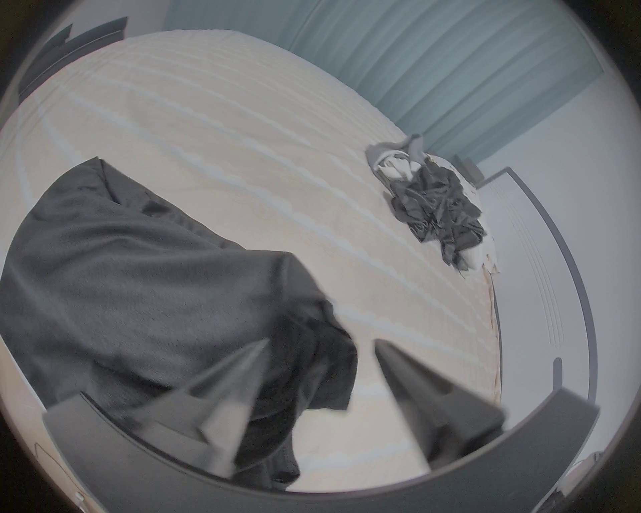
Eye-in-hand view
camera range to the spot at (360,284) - 20.0 cm
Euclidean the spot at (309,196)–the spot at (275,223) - 6.7 cm
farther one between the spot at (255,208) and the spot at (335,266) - the spot at (335,266)
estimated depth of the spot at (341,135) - 34.2 cm
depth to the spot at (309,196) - 21.1 cm
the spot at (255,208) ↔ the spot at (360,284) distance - 14.3 cm
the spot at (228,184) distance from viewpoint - 15.8 cm
